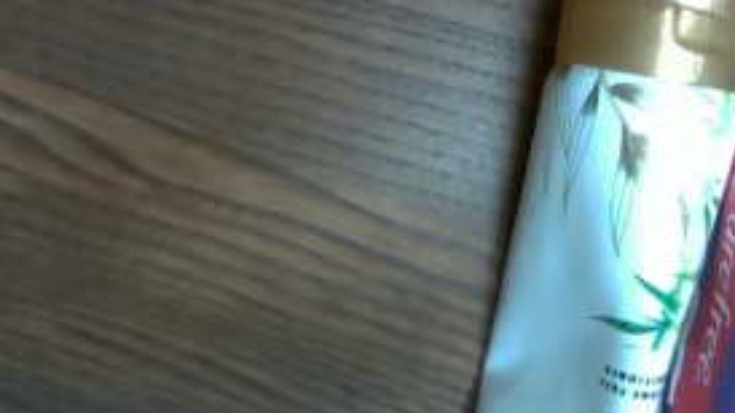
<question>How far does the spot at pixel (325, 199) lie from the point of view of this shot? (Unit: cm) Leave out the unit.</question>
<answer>23.5</answer>
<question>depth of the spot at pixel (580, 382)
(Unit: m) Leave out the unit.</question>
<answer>0.199</answer>
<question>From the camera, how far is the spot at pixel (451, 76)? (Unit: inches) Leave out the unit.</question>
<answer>9.2</answer>
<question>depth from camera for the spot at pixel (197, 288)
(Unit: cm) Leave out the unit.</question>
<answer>23.6</answer>
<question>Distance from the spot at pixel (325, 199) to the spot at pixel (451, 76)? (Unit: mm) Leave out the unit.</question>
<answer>46</answer>
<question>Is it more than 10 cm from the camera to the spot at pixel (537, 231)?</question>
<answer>Yes.</answer>
